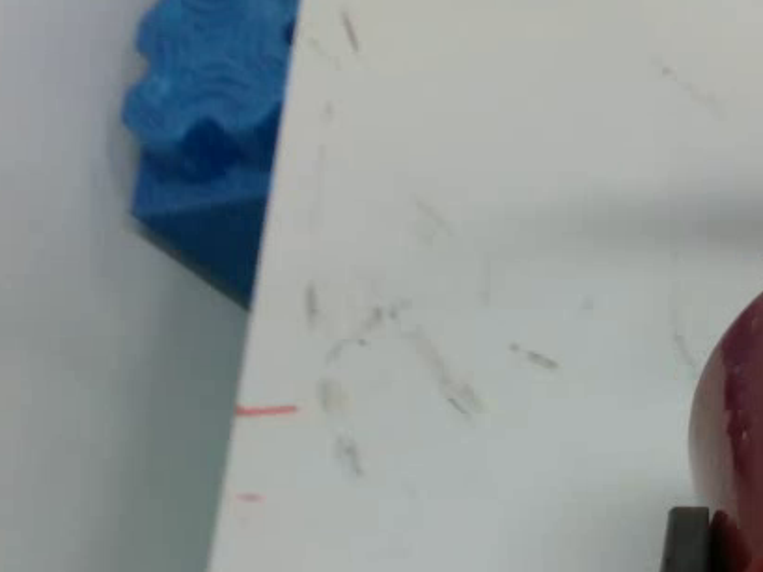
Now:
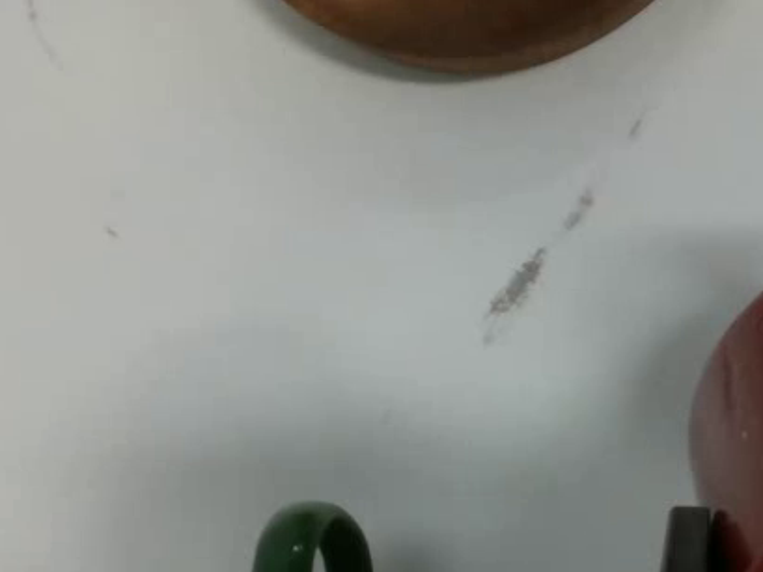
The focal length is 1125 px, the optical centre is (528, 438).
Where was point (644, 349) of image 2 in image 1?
out of view
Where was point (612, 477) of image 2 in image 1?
out of view
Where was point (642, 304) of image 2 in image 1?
out of view
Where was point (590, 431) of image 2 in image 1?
out of view
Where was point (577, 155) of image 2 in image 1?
out of view
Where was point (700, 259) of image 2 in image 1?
out of view
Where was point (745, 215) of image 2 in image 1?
out of view
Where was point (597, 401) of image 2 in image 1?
out of view
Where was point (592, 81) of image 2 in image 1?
out of view
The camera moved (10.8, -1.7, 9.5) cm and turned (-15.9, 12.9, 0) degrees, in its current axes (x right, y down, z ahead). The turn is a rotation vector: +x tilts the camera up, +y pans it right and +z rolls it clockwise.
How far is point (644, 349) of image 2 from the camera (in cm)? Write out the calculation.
In image 1: out of view, so can't triangulate
Depth by eye ≈ 29.0 cm
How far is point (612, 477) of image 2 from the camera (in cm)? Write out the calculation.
In image 1: out of view, so can't triangulate
Depth by eye ≈ 28.8 cm
